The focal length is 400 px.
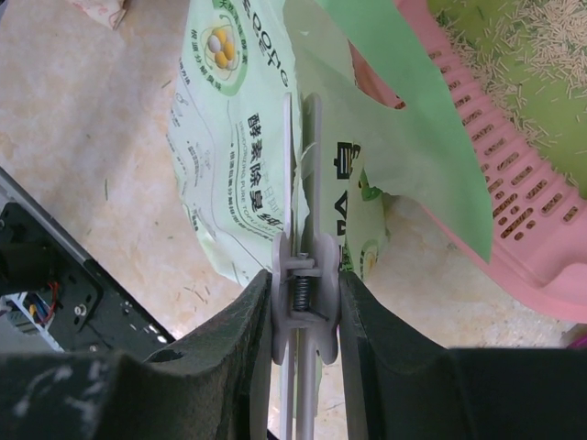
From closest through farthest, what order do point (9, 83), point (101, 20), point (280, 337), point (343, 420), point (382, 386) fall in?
point (382, 386)
point (280, 337)
point (343, 420)
point (101, 20)
point (9, 83)

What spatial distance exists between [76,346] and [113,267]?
0.116 m

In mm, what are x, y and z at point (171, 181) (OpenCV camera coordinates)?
(-137, -43, 457)

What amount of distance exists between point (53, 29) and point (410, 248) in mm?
524

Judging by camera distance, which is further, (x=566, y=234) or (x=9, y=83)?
(x=9, y=83)

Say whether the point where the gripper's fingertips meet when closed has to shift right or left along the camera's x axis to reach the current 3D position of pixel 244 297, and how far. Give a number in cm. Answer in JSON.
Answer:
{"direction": "left", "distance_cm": 2.1}

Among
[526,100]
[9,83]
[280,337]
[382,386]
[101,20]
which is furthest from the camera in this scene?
[9,83]

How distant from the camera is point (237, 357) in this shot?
0.076m

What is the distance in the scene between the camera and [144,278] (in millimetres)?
476

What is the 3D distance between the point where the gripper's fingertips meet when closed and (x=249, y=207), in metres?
0.082

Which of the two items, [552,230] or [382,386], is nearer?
[382,386]

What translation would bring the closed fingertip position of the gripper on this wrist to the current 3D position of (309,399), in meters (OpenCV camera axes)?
(-0.001, 0.046, -0.001)

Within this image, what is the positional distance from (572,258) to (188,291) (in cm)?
36.8

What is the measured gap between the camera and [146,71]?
46.9 centimetres

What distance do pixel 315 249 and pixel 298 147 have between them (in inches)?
1.44

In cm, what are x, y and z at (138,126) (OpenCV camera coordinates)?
(-18.0, -10.9, 47.5)

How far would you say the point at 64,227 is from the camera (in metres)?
0.529

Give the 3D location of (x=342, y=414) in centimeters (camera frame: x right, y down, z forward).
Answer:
(4.8, 18.9, 38.0)

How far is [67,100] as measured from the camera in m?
0.522

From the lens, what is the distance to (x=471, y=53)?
1.059 feet

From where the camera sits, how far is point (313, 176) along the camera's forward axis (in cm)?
14.1

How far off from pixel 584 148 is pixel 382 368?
12.76 inches

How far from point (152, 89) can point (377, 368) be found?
471 mm

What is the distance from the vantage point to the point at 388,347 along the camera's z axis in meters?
0.075

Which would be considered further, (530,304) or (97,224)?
(97,224)

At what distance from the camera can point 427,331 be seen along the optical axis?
346mm

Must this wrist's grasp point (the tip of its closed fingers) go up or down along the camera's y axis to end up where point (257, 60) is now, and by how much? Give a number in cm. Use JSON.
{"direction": "up", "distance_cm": 9.8}
